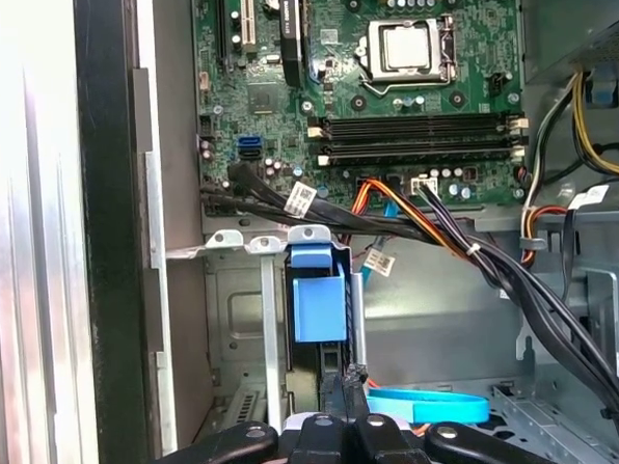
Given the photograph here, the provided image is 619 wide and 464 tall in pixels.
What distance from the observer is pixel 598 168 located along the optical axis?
0.278 m

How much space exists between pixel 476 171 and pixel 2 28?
382mm

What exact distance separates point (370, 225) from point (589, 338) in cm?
13.2

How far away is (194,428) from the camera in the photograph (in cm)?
25.1

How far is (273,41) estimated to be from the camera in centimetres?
30.6

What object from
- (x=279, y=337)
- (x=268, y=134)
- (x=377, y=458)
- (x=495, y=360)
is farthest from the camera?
(x=495, y=360)

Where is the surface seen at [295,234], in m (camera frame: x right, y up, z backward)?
(-0.006, -0.001, -0.167)

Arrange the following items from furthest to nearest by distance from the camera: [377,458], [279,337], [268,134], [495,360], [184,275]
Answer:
1. [495,360]
2. [268,134]
3. [184,275]
4. [279,337]
5. [377,458]

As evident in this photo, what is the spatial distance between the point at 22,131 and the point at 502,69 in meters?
0.376

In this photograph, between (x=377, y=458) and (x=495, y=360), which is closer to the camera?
(x=377, y=458)

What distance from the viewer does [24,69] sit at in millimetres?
323

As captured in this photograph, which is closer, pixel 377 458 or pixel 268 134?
pixel 377 458

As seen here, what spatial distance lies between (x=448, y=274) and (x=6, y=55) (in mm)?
389

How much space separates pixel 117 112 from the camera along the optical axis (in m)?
0.149

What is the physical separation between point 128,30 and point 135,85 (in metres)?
0.020

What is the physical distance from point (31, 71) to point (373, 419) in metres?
0.362

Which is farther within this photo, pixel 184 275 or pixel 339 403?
pixel 184 275

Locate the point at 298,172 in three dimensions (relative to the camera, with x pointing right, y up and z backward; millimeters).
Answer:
(-8, 43, -301)

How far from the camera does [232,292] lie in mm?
322

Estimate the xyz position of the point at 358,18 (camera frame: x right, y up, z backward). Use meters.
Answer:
(0.037, 0.162, -0.308)

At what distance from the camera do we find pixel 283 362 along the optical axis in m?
0.173

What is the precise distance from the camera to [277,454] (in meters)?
0.108

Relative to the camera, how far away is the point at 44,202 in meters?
0.323
